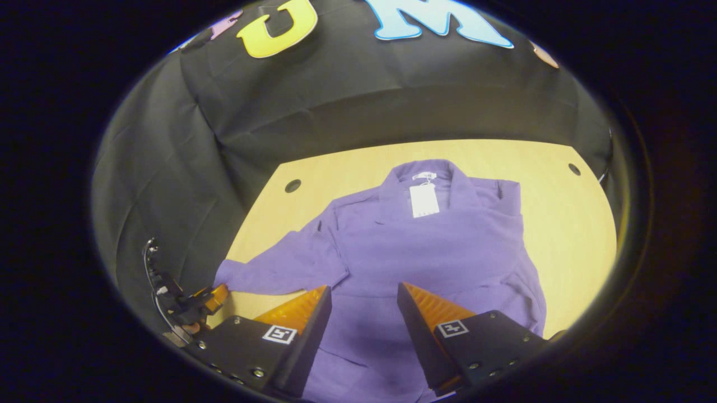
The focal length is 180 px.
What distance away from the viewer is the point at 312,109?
0.442m

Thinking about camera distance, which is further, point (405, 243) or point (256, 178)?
point (256, 178)

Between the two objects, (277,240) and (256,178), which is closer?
(277,240)

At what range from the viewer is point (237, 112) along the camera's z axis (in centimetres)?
40.4

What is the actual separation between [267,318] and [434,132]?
569 mm

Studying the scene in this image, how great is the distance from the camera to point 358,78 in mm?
353

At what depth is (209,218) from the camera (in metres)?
0.696

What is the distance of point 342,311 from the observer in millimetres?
227

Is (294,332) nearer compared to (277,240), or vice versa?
(294,332)

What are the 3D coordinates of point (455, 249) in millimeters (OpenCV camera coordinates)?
(141, 73, 231)

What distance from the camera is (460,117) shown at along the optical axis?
389mm

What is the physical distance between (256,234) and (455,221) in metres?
0.465

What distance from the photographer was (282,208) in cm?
46.5

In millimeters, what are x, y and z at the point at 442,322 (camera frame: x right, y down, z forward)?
(47, 75, 73)

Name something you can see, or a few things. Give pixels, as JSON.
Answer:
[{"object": "pale wooden bench", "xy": [566, 207]}]

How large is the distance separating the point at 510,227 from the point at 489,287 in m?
0.107

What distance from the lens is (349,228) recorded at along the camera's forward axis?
1.147ft

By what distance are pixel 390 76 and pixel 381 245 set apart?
1.469ft
